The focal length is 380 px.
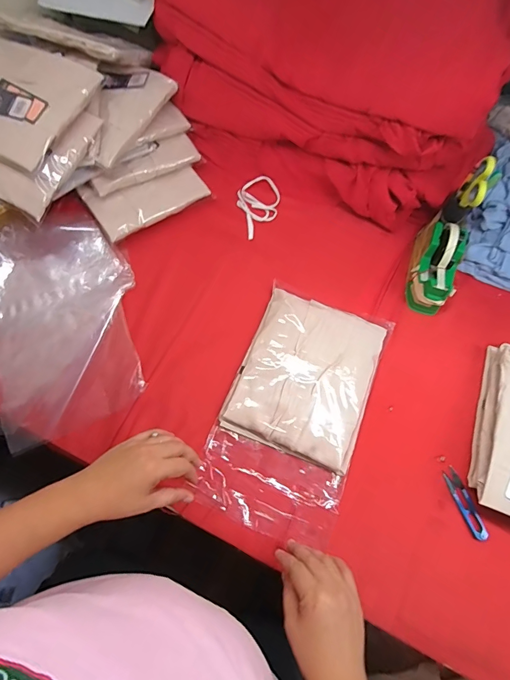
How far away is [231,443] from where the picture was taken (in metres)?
0.598

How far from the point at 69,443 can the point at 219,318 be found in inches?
12.29

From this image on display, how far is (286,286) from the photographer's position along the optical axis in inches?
27.70

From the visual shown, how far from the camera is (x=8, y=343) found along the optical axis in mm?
631

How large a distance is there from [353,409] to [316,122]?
1.618 ft

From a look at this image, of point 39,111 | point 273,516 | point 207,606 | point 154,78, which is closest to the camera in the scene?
point 207,606

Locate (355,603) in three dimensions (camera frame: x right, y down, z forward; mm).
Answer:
(118, 309, 448)

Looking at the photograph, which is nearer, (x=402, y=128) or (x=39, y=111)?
(x=402, y=128)

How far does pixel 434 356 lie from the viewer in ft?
2.164

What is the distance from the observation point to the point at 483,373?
65.2 centimetres

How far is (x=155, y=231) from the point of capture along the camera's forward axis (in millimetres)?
708

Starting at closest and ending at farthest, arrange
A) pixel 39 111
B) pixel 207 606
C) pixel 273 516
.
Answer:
pixel 207 606 < pixel 273 516 < pixel 39 111

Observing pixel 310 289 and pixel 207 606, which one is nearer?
pixel 207 606

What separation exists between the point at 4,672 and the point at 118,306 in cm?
51.4

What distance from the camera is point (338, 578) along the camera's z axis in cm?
45.3

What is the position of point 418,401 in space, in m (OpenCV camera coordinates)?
(0.272, 0.103, 0.634)

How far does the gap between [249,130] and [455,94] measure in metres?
0.357

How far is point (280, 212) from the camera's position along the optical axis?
758 millimetres

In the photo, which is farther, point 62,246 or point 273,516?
point 62,246

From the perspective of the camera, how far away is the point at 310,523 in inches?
22.20

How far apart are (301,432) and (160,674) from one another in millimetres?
352

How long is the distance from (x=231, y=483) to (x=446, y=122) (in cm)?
61.4

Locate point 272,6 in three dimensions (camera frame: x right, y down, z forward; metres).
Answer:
(0.028, -0.535, 0.612)
